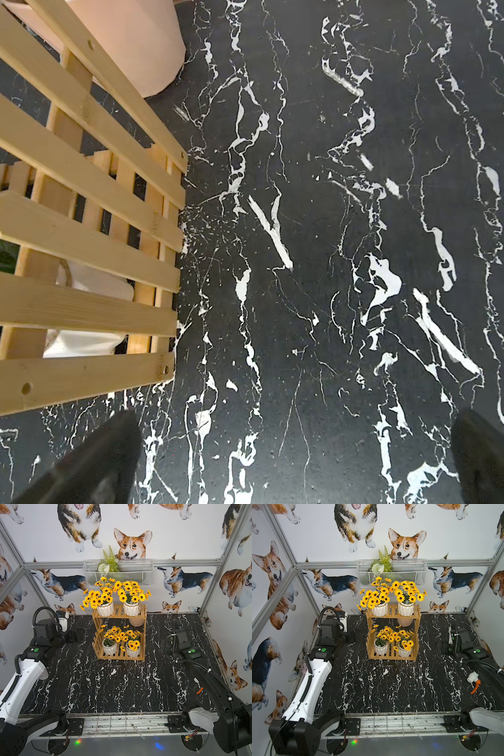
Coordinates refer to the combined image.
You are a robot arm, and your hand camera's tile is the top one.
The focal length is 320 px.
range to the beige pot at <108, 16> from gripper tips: 32.6 centimetres
